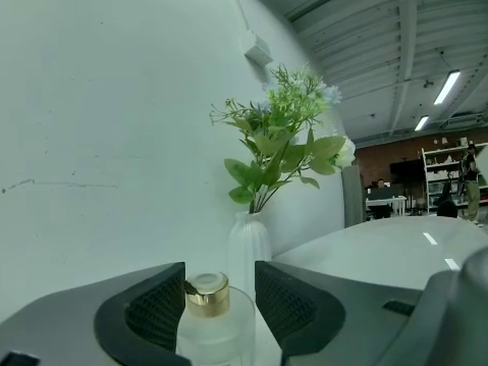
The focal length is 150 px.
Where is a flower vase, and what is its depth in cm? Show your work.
Position in the image: (249, 246)
Edges: (227, 254), (271, 258)
Apparent size = √((271 − 227)² + (258 − 254)²) = 44 px
Real size ≈ 6.3 cm
Depth = focal length × real size / apparent size = 150 × 6.3 / 44 = 21.5 cm
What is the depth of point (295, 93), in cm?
16.5
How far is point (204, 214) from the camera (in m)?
0.25
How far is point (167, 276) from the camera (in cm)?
7.4
